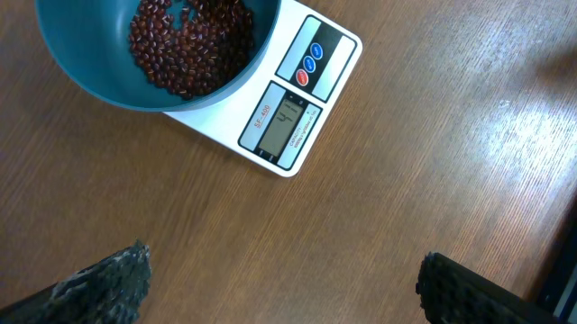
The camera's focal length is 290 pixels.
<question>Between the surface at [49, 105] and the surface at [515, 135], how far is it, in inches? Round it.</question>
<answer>19 inches</answer>
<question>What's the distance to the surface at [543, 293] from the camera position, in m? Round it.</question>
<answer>0.27 metres</answer>
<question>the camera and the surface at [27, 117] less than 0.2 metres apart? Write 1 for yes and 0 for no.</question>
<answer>0</answer>
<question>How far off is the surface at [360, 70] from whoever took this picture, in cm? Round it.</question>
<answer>29 centimetres</answer>
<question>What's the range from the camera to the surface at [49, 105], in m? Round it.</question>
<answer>0.30 metres</answer>
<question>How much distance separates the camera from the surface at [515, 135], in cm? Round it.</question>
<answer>29 centimetres</answer>
